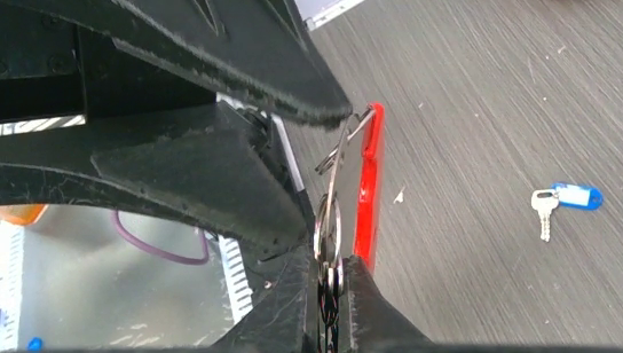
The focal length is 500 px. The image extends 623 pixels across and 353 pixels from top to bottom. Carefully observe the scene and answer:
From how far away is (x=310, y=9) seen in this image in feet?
2.65

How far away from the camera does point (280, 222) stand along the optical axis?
162mm

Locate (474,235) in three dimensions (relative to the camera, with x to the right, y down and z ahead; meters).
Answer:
(0.164, 0.060, 0.487)

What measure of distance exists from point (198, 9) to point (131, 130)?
0.07 meters

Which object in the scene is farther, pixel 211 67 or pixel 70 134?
pixel 70 134

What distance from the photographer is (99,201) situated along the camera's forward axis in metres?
0.17

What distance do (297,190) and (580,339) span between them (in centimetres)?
34.6

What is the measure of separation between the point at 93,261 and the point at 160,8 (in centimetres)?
66.0

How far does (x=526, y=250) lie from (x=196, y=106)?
0.37m

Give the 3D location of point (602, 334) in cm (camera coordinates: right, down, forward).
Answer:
(24.7, 13.4, 39.7)

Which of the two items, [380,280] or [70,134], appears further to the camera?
[380,280]

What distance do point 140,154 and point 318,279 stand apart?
0.282 ft

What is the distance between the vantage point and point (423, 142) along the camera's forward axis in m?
0.56

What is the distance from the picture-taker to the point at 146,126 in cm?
18.5

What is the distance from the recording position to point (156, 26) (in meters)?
0.12

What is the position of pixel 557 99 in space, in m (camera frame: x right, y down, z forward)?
(0.263, -0.083, 0.518)

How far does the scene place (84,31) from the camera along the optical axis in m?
0.16

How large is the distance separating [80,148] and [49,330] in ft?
2.04

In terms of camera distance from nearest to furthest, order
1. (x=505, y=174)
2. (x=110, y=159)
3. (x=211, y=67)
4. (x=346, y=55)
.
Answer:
1. (x=211, y=67)
2. (x=110, y=159)
3. (x=505, y=174)
4. (x=346, y=55)

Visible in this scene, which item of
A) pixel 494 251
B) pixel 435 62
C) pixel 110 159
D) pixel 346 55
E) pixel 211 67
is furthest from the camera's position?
pixel 346 55

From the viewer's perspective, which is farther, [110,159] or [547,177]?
[547,177]

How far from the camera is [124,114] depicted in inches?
7.38

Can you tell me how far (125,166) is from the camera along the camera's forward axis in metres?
0.17
